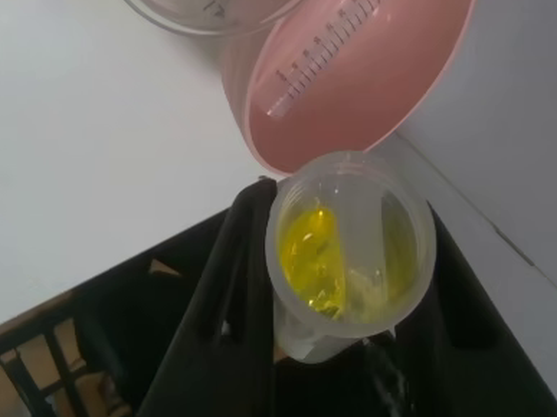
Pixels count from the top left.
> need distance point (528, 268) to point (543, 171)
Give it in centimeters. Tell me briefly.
A string stretched from point (528, 268) to point (543, 171) would measure 10 centimeters.
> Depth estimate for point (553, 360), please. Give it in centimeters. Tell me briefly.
The z-distance from the camera to point (553, 360) is 42 centimeters.
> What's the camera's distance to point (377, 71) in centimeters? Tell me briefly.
Point (377, 71) appears at a camera distance of 31 centimeters.
